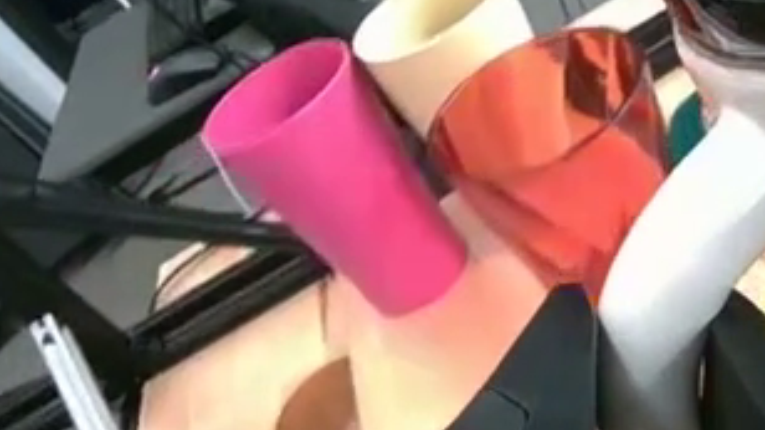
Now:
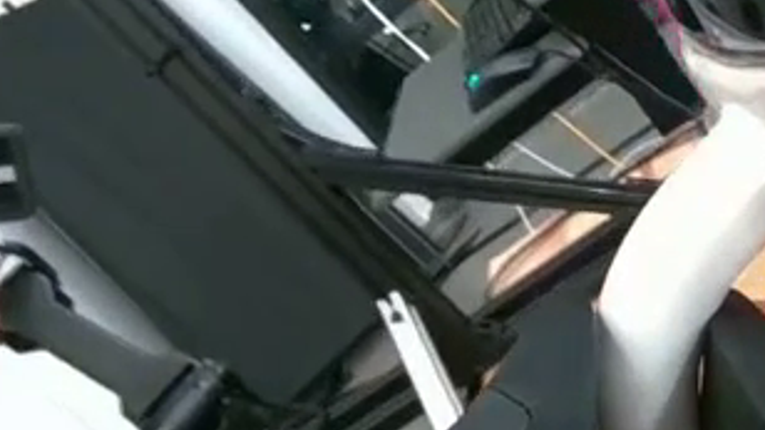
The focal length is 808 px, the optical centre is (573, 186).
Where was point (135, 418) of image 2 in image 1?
out of view
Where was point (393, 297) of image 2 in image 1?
[46, 319]
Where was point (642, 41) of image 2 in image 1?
hidden
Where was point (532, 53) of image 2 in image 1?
[218, 52]
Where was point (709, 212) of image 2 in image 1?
moved
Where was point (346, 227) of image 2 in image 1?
out of view
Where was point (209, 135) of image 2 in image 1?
out of view
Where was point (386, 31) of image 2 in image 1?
out of view
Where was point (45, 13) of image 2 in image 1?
out of view
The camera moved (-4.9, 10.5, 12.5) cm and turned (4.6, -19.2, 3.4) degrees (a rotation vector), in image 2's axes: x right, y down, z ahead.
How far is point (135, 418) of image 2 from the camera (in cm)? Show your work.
In image 1: out of view, so can't triangulate
Depth ≈ 68.8 cm
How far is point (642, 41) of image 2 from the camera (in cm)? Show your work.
In image 1: hidden, so can't triangulate
Depth ≈ 104.0 cm
